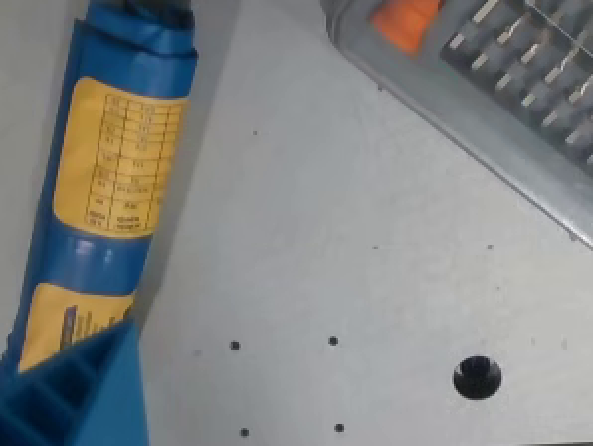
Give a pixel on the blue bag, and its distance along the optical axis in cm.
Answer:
(116,170), 38.7 cm

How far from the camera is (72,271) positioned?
1.316 feet

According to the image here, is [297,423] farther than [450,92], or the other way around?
[297,423]

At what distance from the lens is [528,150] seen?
395 mm

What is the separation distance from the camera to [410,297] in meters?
0.43

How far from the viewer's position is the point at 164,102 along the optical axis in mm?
379

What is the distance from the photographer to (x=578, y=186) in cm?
39.8

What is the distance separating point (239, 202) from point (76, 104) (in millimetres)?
67

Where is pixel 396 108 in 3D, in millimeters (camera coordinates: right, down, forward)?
(34, -38, 407)

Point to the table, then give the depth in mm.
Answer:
(402, 239), 423 mm

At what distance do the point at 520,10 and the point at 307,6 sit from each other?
6.8 centimetres

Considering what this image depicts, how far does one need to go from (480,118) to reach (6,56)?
6.10 inches

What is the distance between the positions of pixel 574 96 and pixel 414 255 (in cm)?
8.0

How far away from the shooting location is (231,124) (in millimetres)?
411

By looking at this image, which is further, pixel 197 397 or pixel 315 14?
pixel 197 397

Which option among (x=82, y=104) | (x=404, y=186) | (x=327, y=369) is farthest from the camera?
(x=327, y=369)

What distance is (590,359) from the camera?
436mm

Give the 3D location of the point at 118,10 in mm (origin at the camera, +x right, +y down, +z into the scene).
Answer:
(-53, -63, 378)

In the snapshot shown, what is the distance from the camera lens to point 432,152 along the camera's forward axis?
411 millimetres
